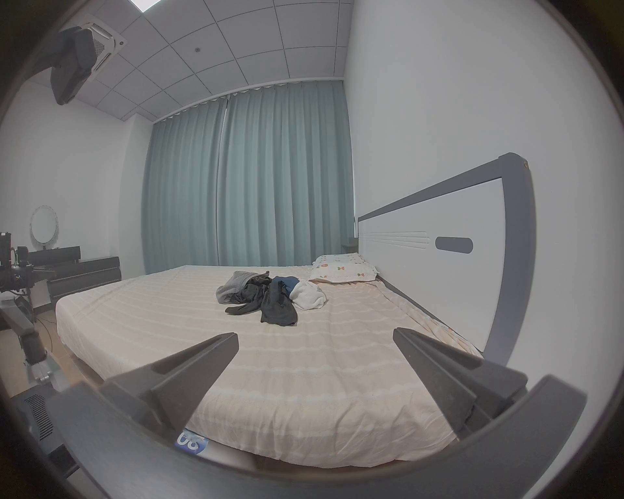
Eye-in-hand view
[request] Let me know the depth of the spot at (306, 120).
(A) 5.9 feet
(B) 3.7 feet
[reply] (A)
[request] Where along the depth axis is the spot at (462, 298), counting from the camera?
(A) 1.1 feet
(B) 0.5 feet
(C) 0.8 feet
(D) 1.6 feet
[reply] (A)
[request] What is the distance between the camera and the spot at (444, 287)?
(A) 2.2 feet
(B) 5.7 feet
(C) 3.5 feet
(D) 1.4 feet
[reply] (D)
